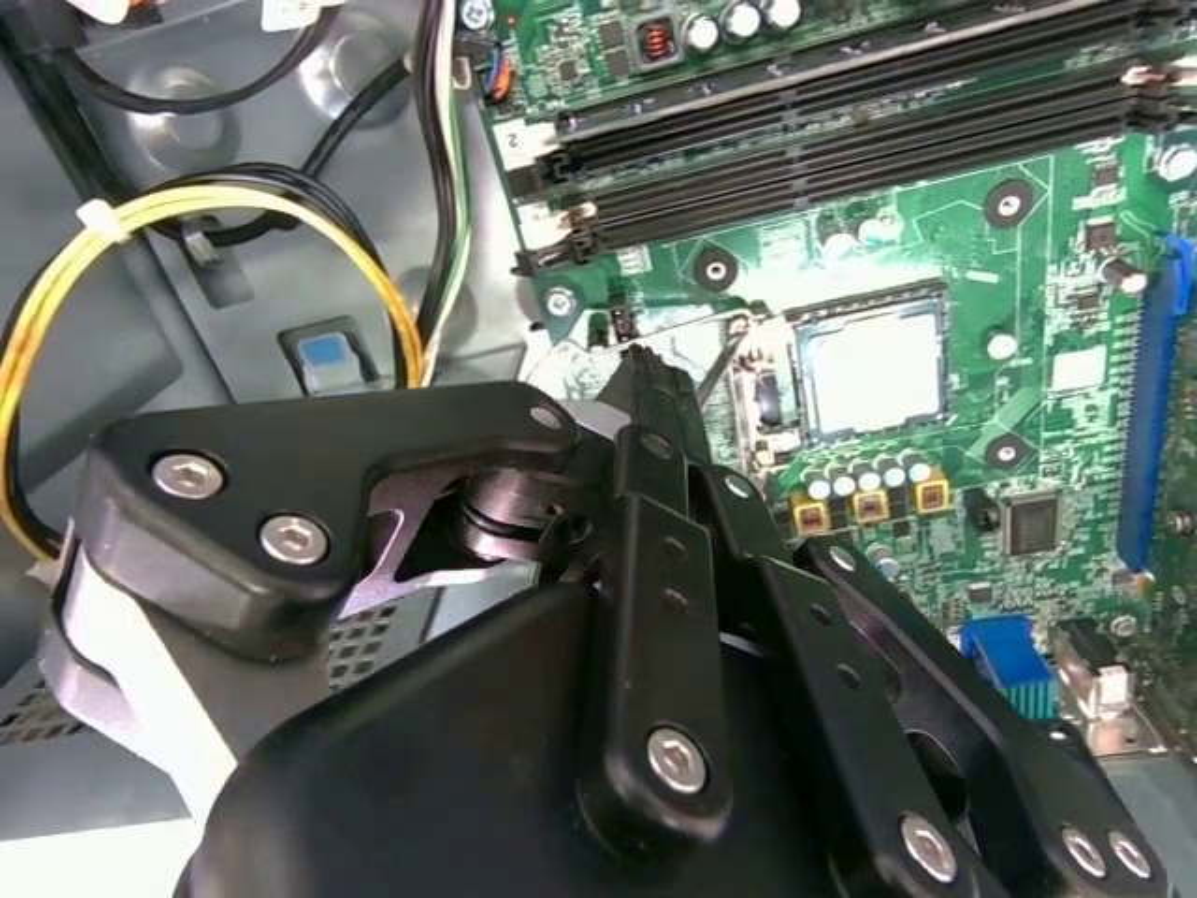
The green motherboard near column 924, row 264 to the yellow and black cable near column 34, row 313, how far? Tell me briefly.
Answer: Around 0.202 meters.
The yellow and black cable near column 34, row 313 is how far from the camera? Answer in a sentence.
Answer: It's about 0.136 meters away.
